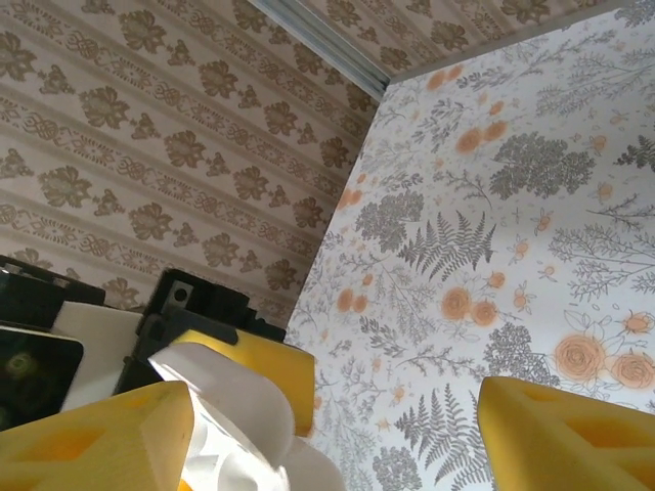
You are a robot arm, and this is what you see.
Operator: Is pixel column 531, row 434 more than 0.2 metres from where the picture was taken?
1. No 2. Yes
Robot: 1. No
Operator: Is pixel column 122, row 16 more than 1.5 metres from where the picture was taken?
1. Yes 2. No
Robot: 2. No
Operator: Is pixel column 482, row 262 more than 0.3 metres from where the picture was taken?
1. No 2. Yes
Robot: 2. Yes
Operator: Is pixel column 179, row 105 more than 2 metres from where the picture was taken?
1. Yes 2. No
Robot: 2. No
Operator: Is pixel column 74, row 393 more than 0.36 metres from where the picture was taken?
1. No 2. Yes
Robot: 1. No
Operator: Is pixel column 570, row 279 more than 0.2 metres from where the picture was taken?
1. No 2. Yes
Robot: 2. Yes
